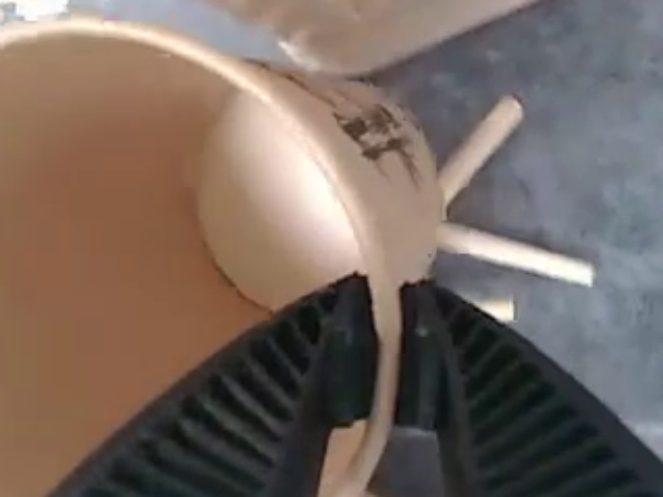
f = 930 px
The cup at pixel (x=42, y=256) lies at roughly 17.8 centimetres from the camera.
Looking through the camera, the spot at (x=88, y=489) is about 9.4 centimetres away.
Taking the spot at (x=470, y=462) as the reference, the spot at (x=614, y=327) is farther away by 10.9 centimetres.
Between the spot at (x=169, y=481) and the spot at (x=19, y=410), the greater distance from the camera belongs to the spot at (x=19, y=410).
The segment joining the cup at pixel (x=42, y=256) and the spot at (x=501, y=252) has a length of 9.6 centimetres.
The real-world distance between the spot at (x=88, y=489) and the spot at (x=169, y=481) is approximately 0.7 centimetres.
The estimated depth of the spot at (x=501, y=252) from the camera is 21.3 centimetres.
